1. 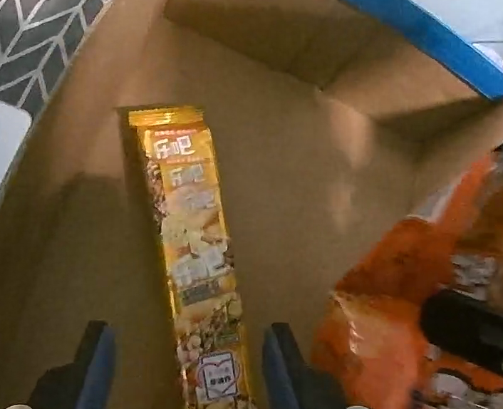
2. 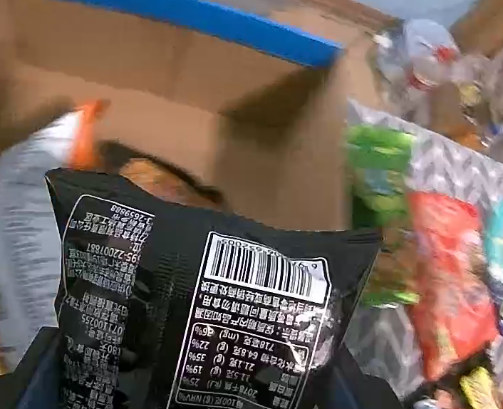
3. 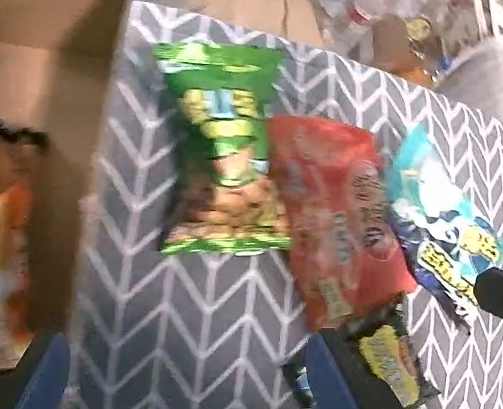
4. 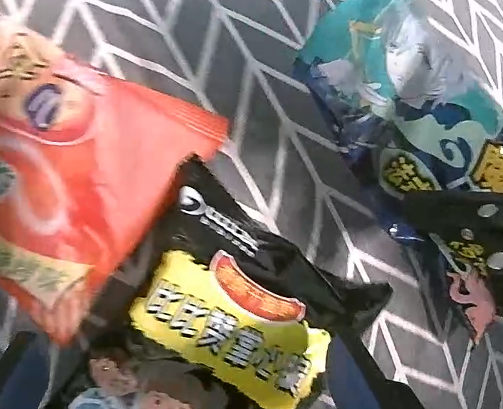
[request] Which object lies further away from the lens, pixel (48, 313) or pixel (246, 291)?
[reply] Pixel (246, 291) is deeper.
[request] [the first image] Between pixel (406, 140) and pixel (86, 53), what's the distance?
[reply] Somewhere around 247 mm.
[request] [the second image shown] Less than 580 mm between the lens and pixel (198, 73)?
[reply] Yes.
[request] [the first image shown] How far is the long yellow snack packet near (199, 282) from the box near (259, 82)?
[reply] Estimated: 146 mm.
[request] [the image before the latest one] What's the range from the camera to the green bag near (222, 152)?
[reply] 238 mm.
